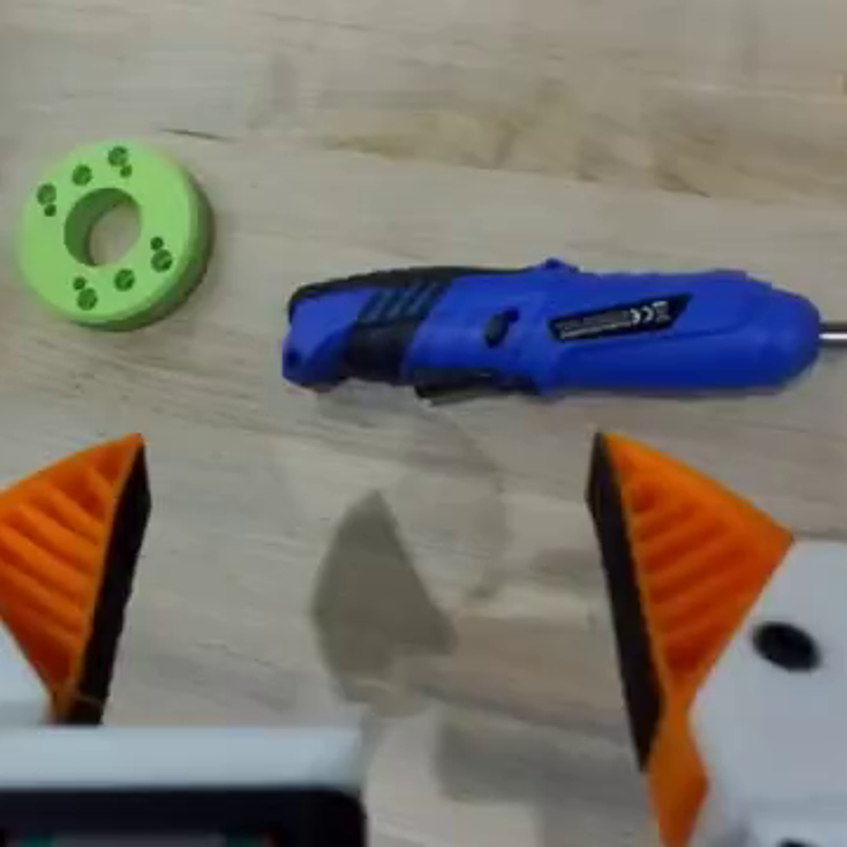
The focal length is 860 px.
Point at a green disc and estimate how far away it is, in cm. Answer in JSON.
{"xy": [116, 231], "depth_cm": 40.9}
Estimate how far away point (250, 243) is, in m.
0.398
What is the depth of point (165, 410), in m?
0.391
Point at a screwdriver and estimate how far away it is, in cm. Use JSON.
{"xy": [563, 328], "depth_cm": 32.0}
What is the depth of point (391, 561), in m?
0.360
